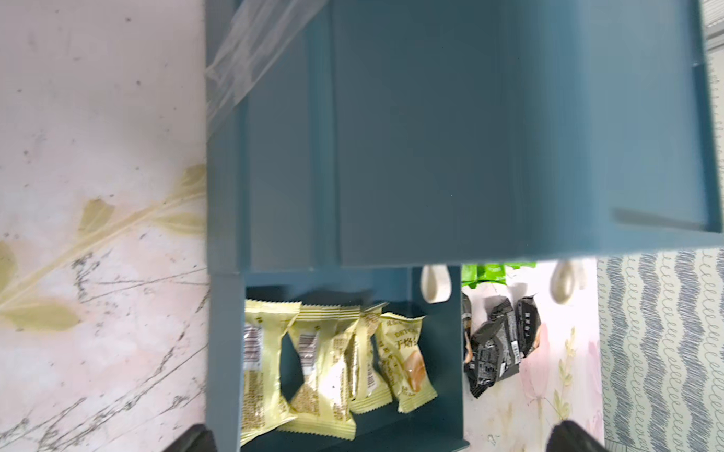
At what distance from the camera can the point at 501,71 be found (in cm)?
6.6

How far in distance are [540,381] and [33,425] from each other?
51.9 centimetres

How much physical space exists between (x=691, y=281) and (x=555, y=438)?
2.380 feet

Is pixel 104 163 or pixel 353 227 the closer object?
pixel 353 227

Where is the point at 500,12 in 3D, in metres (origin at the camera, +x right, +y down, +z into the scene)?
(0.027, -0.038, 0.067)

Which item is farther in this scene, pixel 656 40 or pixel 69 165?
pixel 69 165

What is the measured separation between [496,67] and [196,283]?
0.218m

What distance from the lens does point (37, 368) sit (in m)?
0.182

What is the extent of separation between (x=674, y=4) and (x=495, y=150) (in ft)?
0.515

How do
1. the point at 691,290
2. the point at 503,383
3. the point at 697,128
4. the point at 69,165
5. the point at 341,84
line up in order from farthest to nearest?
the point at 691,290
the point at 503,383
the point at 69,165
the point at 697,128
the point at 341,84

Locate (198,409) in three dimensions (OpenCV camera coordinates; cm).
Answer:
(-10.2, 10.8, 22.2)

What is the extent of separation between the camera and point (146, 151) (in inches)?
8.77

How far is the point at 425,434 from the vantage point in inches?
11.31

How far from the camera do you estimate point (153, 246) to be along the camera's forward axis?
0.219m

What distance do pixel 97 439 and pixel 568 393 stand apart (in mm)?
581

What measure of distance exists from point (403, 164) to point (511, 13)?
3.6 centimetres

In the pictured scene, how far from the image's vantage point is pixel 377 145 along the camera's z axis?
0.095 meters

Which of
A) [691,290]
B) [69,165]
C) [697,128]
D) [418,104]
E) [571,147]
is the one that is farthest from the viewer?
[691,290]

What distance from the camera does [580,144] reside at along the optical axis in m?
0.061

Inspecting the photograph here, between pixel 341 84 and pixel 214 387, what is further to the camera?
pixel 214 387

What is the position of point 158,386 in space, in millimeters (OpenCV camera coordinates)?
(-119, 89, 211)

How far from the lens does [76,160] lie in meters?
0.203

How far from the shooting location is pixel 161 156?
0.227 meters
